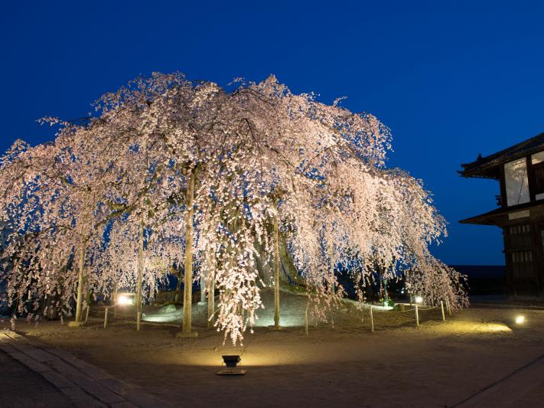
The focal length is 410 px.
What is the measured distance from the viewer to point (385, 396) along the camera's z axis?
6375 millimetres

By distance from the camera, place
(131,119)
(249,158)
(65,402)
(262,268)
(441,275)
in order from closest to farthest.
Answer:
(65,402)
(249,158)
(131,119)
(441,275)
(262,268)

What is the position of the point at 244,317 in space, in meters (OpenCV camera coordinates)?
(-1.09, 4.47, 16.12)

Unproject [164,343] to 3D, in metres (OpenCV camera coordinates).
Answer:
(-3.37, 4.35, 12.77)

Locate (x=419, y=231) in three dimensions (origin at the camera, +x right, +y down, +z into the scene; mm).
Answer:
(5426, 1009, 14949)

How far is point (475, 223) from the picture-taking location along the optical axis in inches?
1038

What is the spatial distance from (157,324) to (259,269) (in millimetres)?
6708

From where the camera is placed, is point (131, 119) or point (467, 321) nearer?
point (131, 119)

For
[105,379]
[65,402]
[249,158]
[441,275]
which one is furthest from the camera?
[441,275]

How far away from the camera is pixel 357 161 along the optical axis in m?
12.3

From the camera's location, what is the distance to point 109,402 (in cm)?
582

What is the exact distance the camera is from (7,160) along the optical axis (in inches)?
453

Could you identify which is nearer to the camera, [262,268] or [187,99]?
[187,99]

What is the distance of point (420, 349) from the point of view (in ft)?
36.5

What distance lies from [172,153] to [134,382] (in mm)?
6849

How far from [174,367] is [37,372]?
2.67 metres

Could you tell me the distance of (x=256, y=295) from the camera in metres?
8.77

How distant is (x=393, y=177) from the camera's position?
1373 centimetres

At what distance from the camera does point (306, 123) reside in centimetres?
1194

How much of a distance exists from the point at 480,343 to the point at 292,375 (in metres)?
6.82

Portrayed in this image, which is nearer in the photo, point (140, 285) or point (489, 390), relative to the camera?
point (489, 390)

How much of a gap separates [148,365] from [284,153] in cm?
684

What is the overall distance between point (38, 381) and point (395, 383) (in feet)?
20.9
